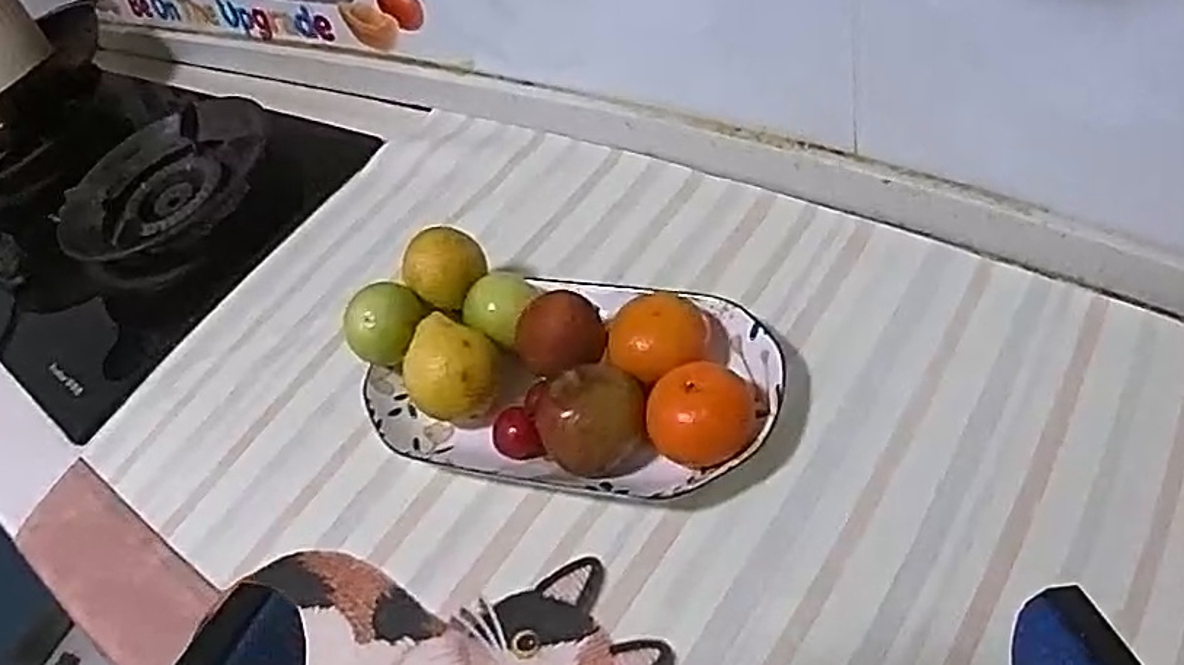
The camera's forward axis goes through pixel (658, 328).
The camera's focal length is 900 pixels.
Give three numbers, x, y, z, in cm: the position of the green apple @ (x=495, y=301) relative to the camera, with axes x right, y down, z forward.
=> [-10.0, -2.6, 56.6]
